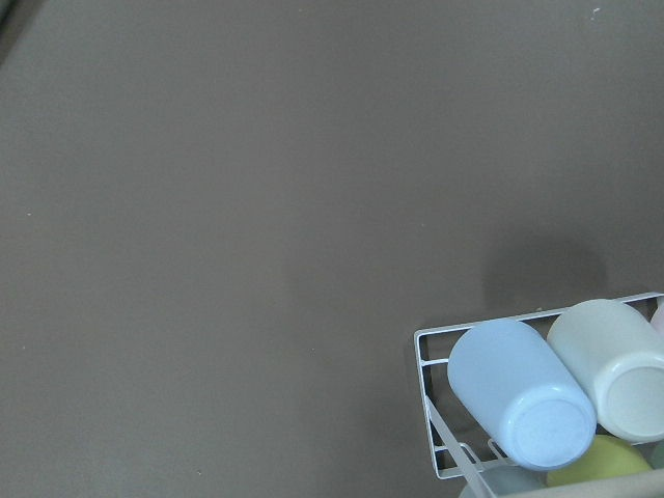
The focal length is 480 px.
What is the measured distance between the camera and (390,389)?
43.7cm

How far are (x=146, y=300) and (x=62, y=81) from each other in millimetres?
204

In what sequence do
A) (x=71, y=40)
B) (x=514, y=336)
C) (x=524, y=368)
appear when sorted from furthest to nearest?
(x=71, y=40) > (x=514, y=336) > (x=524, y=368)

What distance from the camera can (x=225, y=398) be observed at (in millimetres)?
433

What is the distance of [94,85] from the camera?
0.419 m

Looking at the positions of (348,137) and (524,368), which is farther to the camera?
(348,137)

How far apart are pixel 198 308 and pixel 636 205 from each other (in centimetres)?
40.5

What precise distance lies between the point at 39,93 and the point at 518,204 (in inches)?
17.01

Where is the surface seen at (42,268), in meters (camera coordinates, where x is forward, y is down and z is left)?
(0.423, 0.015, 0.255)

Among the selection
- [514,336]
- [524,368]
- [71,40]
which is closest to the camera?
[524,368]

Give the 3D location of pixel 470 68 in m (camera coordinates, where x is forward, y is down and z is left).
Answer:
(0.428, -0.162, -0.122)

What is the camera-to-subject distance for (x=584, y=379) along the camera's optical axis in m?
0.298

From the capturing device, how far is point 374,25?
42.4 centimetres

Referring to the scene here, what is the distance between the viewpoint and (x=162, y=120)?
422 millimetres

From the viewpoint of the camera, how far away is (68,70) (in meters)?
0.418

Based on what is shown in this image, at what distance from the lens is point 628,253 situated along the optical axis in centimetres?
43.8

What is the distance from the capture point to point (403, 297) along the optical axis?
0.434 metres

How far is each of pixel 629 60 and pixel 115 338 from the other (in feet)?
1.714

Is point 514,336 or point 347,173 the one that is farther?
point 347,173

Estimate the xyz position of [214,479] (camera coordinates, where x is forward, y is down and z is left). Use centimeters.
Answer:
(43.5, 20.6, 10.7)

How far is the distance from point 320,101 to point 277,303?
0.600 ft

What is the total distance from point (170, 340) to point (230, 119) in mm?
203

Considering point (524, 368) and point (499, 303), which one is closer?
point (524, 368)
